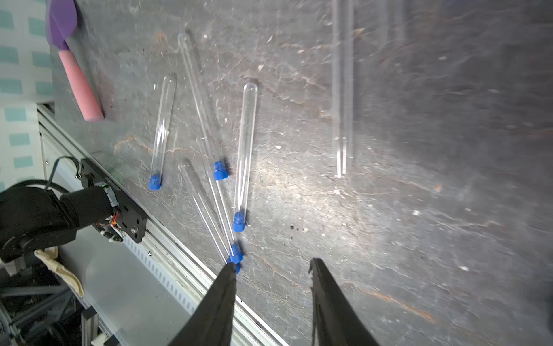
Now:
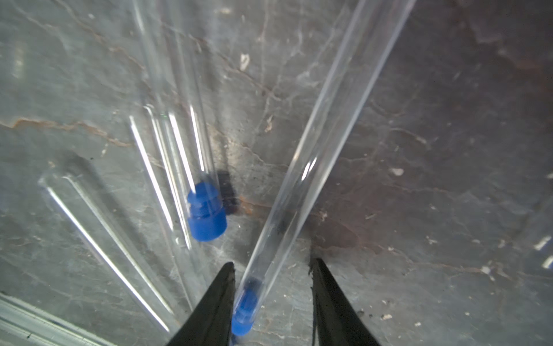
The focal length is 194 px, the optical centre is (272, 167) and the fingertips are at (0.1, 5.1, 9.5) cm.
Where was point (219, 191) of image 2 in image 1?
[224, 164]
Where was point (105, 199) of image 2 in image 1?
[194, 174]
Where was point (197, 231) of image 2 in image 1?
[216, 177]
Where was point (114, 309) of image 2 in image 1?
[196, 232]
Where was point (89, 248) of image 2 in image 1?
[189, 197]
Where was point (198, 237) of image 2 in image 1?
[216, 179]
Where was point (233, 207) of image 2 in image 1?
[230, 171]
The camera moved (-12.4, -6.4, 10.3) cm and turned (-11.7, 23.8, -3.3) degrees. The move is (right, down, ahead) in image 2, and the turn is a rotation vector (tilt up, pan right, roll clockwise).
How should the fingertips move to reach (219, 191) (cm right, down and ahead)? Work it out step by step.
In image 1: (224, 164)
Lens distortion: small
Without the rotation = (224, 164) rotated by (11.7, -23.8, 3.3) degrees = (120, 111)
Parallax in x = 120 - 219 = -99 px
Pixels from centre = 120 - 272 = -152 px
Depth = (focal length * move right - pixels from centre * move ahead) / parallax = (194 * (-12.4) - (-152) * 10.3) / (-99) = (-2405.6 - (-1565.6)) / (-99) = -840 / (-99) = 8.5 cm
Right of the camera: about -2.3 cm
Down from the camera: about 0.9 cm
From the fingertips = (right, down, depth) - fingertips = (-2.3, 0.9, 8.5) - (0.1, 5.1, 9.5) = (-2.4, -4.2, -1.0) cm
Between the fingers? no
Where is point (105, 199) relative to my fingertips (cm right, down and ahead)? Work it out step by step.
In image 1: (194, 174)
Lens distortion: small
Without the rotation = (194, 174) rotated by (11.7, -23.8, 3.3) degrees = (71, 120)
Parallax in y = 120 - 199 = -79 px
Pixels from centre = 120 - 167 = -47 px
Depth = (focal length * move down - pixels from centre * move ahead) / parallax = (194 * (-6.4) - (-47) * 10.3) / (-79) = (-1241.6 - (-484.1)) / (-79) = -757.5 / (-79) = 9.6 cm
Right of the camera = (x - centre x) * depth / focal length = (105 - 272) * 9.6 / 194 = -8.3 cm
Down from the camera = (y - centre y) * depth / focal length = (199 - 167) * 9.6 / 194 = 1.6 cm
From the fingertips = (right, down, depth) - fingertips = (-8.3, 1.6, 9.6) - (0.1, 5.1, 9.5) = (-8.4, -3.5, 0.1) cm
Between the fingers? no
